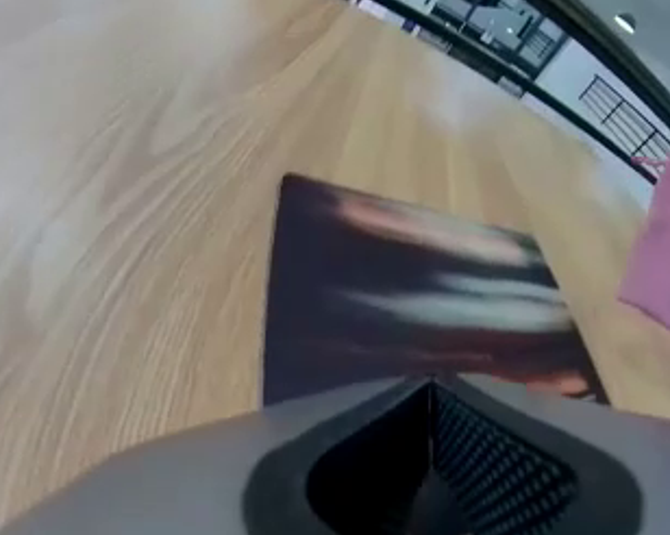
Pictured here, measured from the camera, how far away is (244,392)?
0.434 feet

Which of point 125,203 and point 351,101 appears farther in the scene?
point 351,101

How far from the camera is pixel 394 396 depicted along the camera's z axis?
0.100 meters

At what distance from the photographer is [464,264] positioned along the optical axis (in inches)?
8.50

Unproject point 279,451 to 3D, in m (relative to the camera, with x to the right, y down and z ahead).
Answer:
(-0.014, 0.042, 0.074)

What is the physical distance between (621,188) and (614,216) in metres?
0.237

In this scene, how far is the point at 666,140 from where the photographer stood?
3.477 meters

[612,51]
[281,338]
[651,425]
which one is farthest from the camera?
[612,51]

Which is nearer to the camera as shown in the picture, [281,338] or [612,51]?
[281,338]

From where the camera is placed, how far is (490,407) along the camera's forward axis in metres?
0.081

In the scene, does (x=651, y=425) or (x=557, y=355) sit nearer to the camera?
(x=651, y=425)

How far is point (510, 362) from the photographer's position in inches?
7.07

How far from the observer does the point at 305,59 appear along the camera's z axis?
0.304 metres

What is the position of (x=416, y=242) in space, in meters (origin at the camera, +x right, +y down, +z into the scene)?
(0.053, -0.016, 0.212)

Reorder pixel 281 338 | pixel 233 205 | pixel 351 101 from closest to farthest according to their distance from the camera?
pixel 281 338 < pixel 233 205 < pixel 351 101

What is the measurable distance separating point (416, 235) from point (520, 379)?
4.49 inches

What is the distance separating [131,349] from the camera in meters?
0.126

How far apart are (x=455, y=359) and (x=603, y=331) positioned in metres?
0.177

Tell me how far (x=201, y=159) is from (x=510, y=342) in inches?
8.64

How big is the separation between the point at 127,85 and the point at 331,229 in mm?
174

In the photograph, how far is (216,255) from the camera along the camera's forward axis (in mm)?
161

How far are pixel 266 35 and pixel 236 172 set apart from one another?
221 mm

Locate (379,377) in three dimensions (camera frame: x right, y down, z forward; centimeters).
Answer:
(1.9, 5.2, 15.3)
